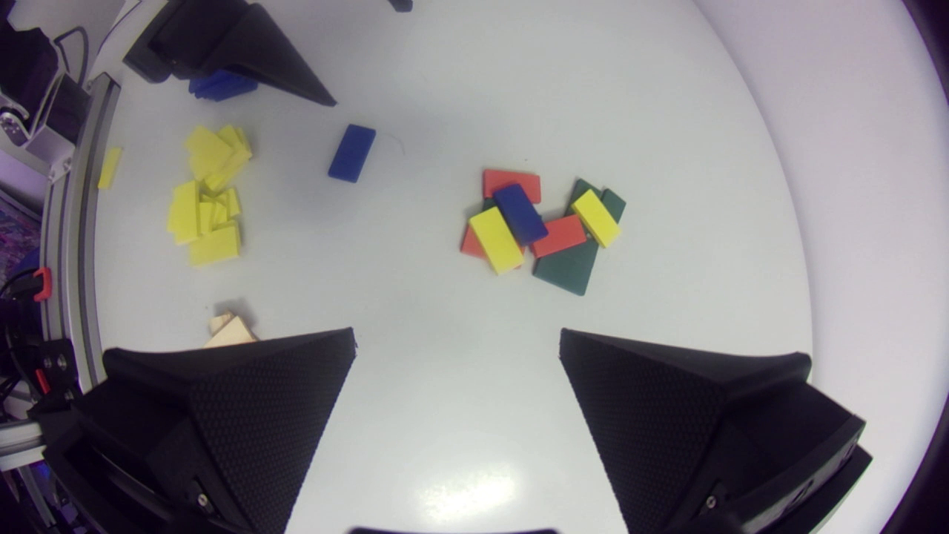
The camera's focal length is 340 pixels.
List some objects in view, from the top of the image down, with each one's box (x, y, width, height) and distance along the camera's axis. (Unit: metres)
- blue block: [328, 124, 48, 59], 0.224 m
- yellow block: [185, 125, 49, 45], 0.177 m
- red block: [483, 169, 58, 35], 0.236 m
- dark green block: [533, 179, 93, 117], 0.235 m
- yellow block: [168, 180, 31, 65], 0.171 m
- blue block: [493, 184, 56, 61], 0.222 m
- yellow block: [215, 188, 26, 29], 0.201 m
- yellow block: [572, 190, 49, 58], 0.239 m
- yellow block: [199, 201, 20, 35], 0.181 m
- yellow block: [469, 207, 54, 67], 0.222 m
- red block: [531, 214, 55, 44], 0.233 m
- yellow block: [189, 222, 51, 44], 0.185 m
- red block: [460, 225, 64, 35], 0.225 m

